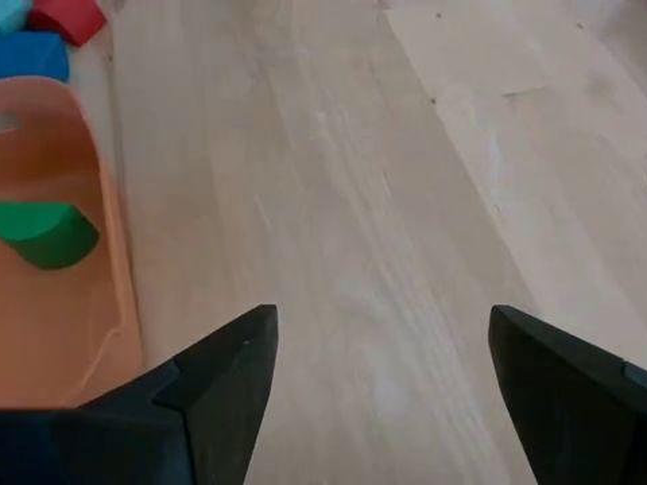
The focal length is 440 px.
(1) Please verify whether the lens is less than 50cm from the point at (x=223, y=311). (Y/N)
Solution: Y
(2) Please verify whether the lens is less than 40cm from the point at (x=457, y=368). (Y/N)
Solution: Y
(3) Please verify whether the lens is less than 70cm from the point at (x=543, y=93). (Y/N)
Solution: Y
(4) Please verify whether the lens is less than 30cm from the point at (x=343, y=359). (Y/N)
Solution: Y
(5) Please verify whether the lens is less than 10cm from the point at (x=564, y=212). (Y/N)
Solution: N
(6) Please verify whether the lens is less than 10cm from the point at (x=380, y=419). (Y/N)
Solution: N
